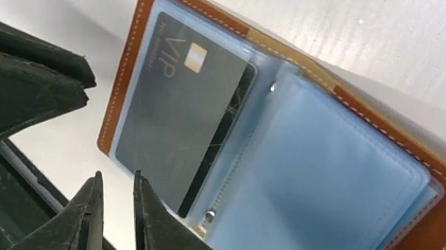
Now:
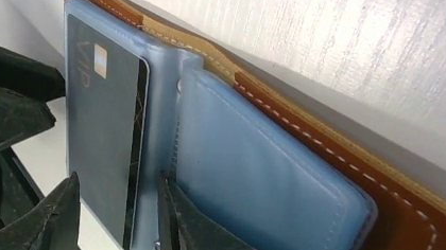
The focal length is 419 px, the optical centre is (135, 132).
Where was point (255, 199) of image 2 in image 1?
moved
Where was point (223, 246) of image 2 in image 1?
on the gripper
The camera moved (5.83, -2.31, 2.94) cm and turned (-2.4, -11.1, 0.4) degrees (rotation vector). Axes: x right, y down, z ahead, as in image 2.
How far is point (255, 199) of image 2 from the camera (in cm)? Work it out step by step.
In image 1: it moved, so can't triangulate
Estimated depth ≈ 10.5 cm
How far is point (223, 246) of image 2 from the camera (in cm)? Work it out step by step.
In image 1: it moves with the camera, so can't triangulate
Estimated depth ≈ 8.5 cm
